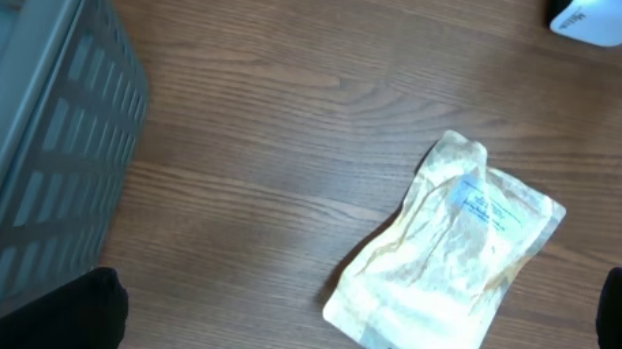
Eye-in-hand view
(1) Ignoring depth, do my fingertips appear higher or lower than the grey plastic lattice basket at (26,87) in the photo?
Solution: lower
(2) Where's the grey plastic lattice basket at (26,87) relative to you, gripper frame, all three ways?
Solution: left: 0.114 metres, up: 0.018 metres, forward: 0.080 metres
